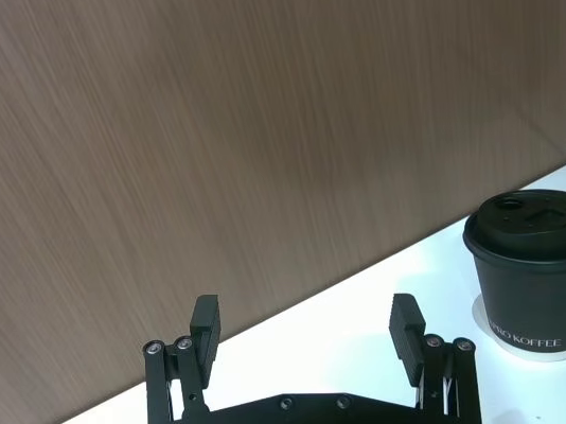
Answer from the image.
Which has the larger depth value, the spot at pixel (366, 69) or the cup at (541, 274)? spot at pixel (366, 69)
distance camera the spot at pixel (487, 208)
Report lengths in inches. 11.6
Give the depth of the spot at pixel (336, 201) relative to the camera. Report lengths in inches. 16.8
How far away from the viewer does the spot at pixel (560, 290) sit (inches)? 10.0
